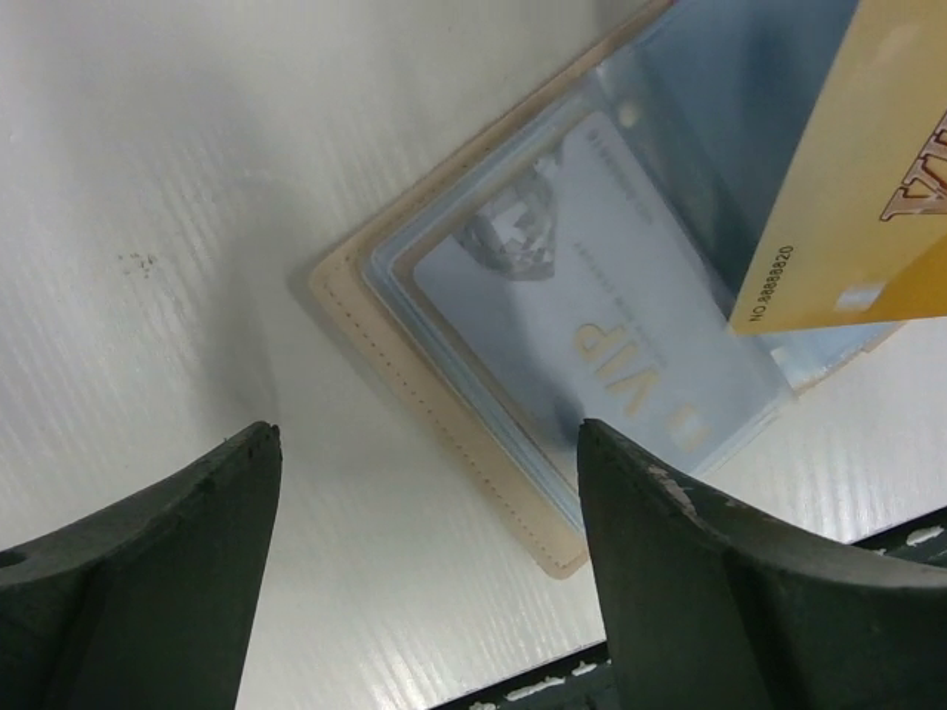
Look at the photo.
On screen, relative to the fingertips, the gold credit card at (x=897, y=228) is higher.
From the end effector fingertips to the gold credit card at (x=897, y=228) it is 0.11 metres.
